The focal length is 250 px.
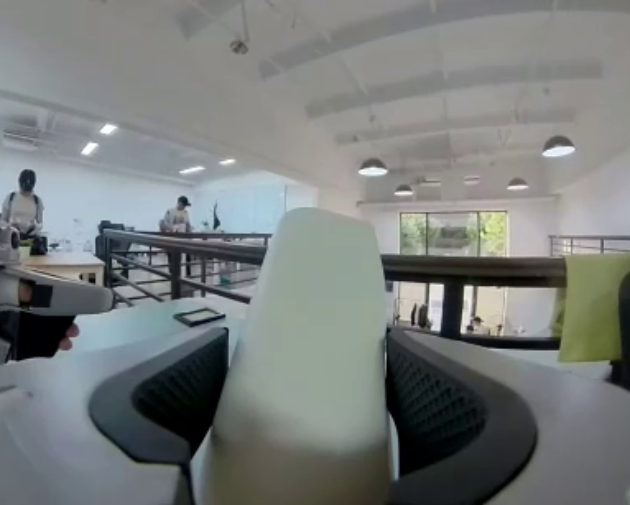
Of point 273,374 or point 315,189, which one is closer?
point 273,374

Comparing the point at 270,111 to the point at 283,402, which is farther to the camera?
the point at 270,111

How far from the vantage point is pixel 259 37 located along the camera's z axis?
2477mm

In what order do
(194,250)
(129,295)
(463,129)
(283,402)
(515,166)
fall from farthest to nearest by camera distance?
(515,166) > (463,129) > (129,295) > (194,250) > (283,402)

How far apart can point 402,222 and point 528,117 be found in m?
3.645

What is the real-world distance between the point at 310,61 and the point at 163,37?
2.003m

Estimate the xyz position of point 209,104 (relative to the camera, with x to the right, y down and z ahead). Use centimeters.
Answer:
(-142.3, -193.8, 275.6)

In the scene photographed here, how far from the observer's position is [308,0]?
1917mm

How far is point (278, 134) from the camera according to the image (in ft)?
12.995

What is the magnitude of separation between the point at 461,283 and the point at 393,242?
18.630 feet

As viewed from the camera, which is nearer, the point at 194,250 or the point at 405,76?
the point at 194,250

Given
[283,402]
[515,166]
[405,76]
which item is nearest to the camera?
[283,402]

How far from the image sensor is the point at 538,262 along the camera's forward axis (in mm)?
512

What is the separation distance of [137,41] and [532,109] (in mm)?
5997

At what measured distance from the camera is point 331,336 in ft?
0.298

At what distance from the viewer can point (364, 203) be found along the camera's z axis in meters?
6.525

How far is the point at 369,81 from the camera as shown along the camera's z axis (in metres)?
3.492

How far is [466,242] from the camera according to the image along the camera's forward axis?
535.6 cm

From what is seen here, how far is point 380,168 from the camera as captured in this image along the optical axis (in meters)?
3.832

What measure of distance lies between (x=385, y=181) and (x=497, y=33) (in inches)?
169.91

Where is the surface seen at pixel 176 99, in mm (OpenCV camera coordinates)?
(-1685, -1788, 2364)

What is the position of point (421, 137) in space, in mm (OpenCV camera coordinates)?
(2336, -2418, 4690)

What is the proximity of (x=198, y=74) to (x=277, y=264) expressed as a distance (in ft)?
11.823
